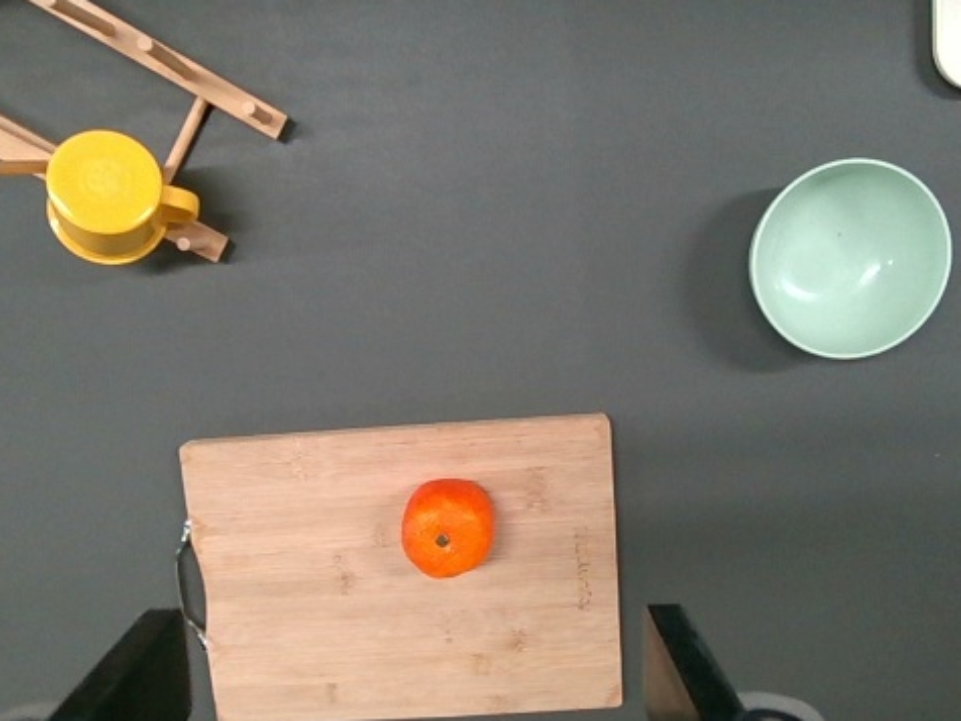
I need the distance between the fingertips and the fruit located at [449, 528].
approx. 383mm

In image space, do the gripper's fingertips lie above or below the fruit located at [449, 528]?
below

